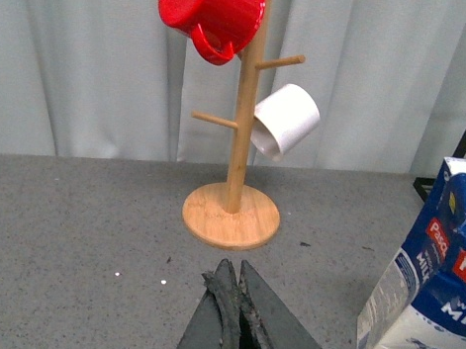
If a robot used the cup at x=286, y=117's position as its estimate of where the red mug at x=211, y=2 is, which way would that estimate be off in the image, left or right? Right.
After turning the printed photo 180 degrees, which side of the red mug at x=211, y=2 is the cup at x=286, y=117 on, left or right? Left.
